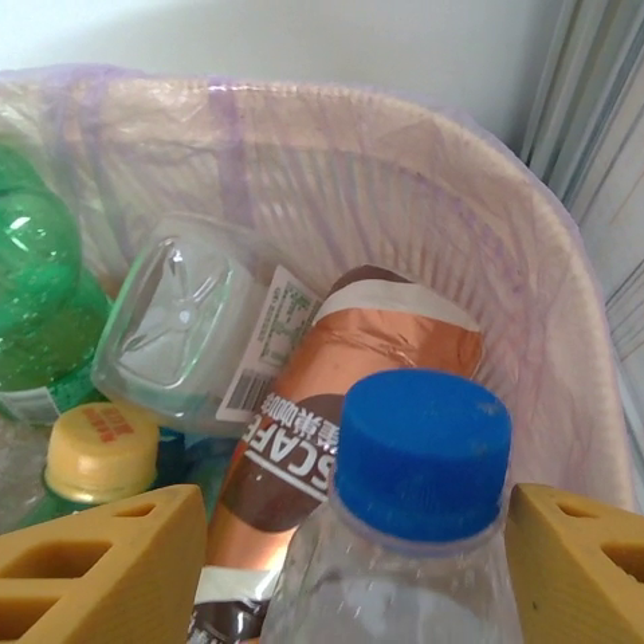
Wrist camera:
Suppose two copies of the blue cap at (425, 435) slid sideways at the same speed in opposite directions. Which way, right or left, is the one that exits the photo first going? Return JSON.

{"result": "right"}

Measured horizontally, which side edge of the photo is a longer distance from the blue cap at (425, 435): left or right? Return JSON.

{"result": "left"}

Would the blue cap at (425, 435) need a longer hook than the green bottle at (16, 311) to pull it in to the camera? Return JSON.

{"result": "no"}

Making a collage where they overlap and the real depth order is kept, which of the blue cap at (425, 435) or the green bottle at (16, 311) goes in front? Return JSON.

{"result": "the blue cap"}

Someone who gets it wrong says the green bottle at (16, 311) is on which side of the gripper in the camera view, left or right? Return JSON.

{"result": "right"}

